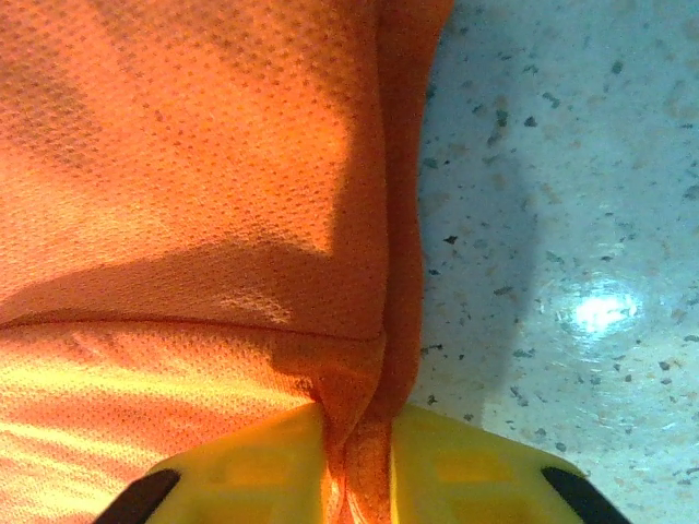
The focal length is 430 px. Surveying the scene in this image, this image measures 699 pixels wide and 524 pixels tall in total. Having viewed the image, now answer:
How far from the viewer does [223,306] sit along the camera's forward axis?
84mm

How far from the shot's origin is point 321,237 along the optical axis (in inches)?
2.98

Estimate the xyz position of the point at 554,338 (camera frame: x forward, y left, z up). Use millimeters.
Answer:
(79, -37, -13)

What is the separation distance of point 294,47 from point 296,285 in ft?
0.131

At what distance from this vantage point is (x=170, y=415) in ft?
0.315

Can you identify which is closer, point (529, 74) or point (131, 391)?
point (529, 74)

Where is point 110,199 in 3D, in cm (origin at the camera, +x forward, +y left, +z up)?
(8.0, 4.5, 1.3)

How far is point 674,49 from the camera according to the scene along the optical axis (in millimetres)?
58

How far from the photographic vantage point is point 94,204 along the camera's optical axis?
0.266 ft

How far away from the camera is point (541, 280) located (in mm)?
74

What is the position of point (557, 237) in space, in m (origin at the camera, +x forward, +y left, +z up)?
(0.071, -0.034, 0.005)

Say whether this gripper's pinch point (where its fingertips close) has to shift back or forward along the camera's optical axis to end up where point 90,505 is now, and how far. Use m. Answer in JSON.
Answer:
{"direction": "forward", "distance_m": 0.025}

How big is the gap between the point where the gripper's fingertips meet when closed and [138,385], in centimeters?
4.9

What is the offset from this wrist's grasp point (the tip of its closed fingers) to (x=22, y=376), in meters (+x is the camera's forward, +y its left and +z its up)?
(0.003, 0.076, 0.010)

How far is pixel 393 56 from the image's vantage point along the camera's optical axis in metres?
0.064

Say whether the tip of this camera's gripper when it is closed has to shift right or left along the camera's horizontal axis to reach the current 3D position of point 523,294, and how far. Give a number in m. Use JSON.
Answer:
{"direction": "right", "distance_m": 0.029}

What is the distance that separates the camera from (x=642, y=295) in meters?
0.072

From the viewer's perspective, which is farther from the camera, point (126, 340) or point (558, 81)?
point (126, 340)

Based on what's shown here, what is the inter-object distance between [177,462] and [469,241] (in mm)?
59

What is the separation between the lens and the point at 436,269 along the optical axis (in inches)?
3.06

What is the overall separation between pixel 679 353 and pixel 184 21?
0.330 ft

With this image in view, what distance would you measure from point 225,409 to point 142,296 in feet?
0.098

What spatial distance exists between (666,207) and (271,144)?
2.51 inches

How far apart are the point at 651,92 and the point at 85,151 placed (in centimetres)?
9.3

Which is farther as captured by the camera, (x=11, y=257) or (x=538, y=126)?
(x=11, y=257)
